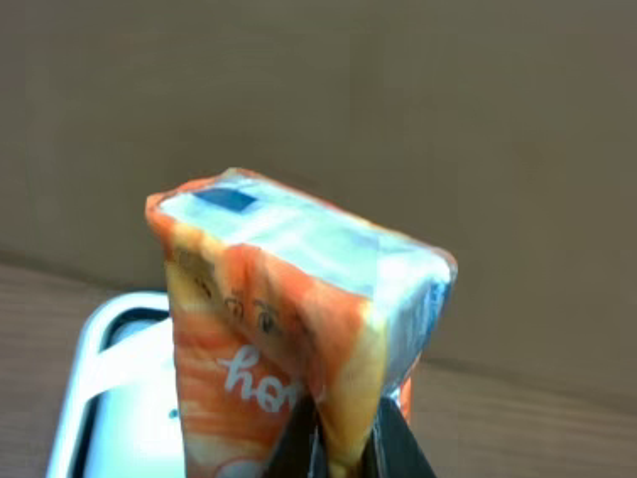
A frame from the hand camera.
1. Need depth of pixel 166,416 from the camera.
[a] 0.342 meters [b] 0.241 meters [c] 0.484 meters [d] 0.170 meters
b
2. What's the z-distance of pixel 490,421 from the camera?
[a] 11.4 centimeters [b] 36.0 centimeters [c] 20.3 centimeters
b
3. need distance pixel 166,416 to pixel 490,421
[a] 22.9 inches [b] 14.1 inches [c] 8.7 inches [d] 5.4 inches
c
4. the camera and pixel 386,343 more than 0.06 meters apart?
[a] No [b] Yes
b
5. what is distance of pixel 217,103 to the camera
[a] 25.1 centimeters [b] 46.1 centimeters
a
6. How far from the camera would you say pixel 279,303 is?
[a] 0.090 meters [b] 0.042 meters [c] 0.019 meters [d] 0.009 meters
a
